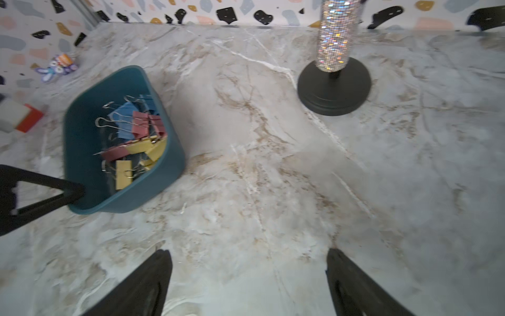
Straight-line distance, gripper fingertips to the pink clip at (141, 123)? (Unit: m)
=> 0.321 metres
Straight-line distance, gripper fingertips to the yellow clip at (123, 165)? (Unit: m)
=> 0.310 metres
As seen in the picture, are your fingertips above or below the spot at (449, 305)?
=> above
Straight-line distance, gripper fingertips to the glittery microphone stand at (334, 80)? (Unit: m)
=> 0.279 metres
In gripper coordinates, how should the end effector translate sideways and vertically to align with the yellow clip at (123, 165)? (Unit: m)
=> left: 0.222 metres; down: 0.063 metres
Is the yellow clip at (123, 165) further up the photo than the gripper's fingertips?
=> yes
